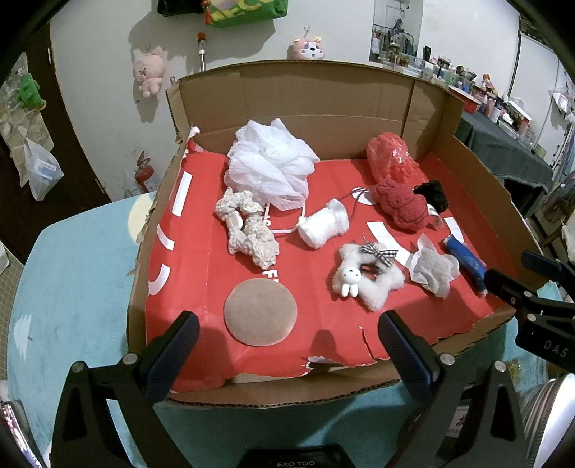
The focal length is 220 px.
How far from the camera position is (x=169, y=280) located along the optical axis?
0.147 meters

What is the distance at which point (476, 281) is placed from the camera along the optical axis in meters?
0.164

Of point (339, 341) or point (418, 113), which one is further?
point (418, 113)

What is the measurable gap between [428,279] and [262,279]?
0.474 ft

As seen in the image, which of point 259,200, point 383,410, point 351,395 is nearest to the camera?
point 351,395

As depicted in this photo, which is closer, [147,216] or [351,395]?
[351,395]

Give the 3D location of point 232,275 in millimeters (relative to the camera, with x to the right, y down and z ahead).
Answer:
(-46, 22, 180)

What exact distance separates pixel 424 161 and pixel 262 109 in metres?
0.255

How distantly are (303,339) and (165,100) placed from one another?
123.5 centimetres

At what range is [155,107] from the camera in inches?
32.19

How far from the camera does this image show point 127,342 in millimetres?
89

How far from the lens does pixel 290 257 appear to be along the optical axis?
0.630 feet

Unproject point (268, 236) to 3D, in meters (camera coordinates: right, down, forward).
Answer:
(-0.017, -0.011, 0.186)

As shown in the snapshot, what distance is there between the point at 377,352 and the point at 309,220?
4.70 inches

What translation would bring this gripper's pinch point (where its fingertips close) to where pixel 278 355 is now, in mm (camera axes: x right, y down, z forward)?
(-7, 39, 10)

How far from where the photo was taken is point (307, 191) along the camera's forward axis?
225 mm

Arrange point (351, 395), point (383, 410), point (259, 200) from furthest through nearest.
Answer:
point (259, 200) > point (383, 410) > point (351, 395)

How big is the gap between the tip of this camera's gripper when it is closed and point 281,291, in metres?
0.035

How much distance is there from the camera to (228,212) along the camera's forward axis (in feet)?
0.623

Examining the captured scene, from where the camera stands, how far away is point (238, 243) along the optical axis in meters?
0.182

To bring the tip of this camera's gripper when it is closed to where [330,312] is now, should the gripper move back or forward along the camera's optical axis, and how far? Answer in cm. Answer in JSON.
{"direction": "forward", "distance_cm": 3.2}

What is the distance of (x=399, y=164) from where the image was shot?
0.714 feet

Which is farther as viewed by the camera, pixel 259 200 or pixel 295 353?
pixel 259 200

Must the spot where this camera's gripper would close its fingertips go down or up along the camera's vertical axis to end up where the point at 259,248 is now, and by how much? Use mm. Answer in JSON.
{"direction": "up", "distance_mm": 35}

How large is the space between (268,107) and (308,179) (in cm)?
9.9

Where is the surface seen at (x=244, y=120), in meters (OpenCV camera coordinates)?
(-0.050, -0.149, 0.219)

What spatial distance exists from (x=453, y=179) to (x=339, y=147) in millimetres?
173
